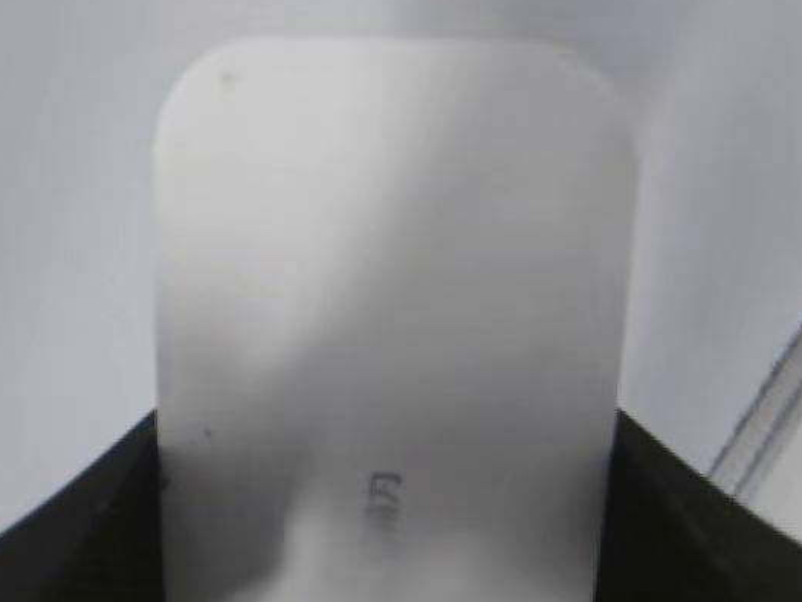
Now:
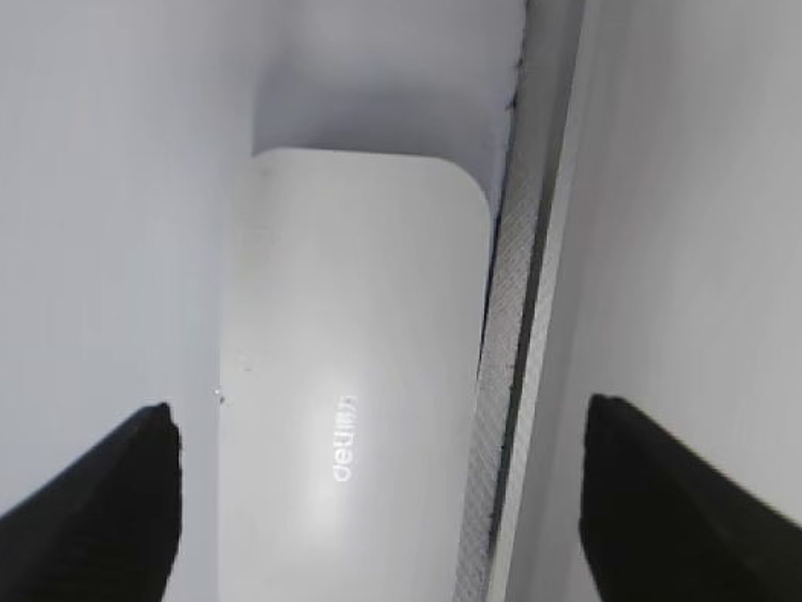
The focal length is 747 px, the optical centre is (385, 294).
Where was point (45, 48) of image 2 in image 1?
[604, 38]
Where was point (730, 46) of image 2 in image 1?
out of view
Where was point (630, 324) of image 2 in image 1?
out of view
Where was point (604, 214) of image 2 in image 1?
out of view
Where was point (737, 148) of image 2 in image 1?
out of view
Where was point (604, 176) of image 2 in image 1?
out of view
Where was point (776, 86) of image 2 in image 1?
out of view
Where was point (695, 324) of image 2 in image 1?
out of view
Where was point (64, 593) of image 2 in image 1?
on the gripper
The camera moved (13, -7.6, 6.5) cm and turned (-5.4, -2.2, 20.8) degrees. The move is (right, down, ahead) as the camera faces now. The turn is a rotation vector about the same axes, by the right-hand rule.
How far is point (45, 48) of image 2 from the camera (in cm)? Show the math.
In image 1: (604, 38)
Lens distortion: small
Corrected for the turn = (604, 38) rotated by (5.4, 2.2, -20.8) degrees = (521, -116)
Shift in x = 521 - 45 = 476 px
Pixels from centre = 521 - 385 = 136 px
Depth = (focal length * move right - pixels from centre * move ahead) / shift = (747 * 13 - 136 * 6.5) / 476 = (9711 - 884) / 476 = 8827 / 476 = 18.5 cm
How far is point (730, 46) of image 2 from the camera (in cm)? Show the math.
In image 1: out of view, so can't triangulate
Depth by eye ≈ 18.6 cm
